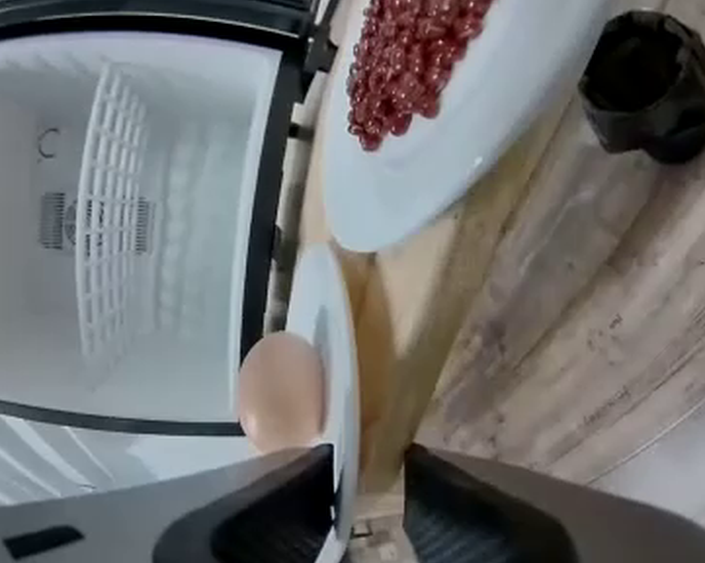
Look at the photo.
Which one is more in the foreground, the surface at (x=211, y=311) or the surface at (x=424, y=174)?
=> surface at (x=424, y=174)
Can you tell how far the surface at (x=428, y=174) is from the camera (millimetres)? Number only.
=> 67
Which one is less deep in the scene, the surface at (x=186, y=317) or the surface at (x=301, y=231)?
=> surface at (x=301, y=231)
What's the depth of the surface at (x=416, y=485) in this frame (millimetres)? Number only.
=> 93
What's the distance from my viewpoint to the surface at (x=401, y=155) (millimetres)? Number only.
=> 79
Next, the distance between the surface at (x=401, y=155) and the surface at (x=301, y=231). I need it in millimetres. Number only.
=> 205
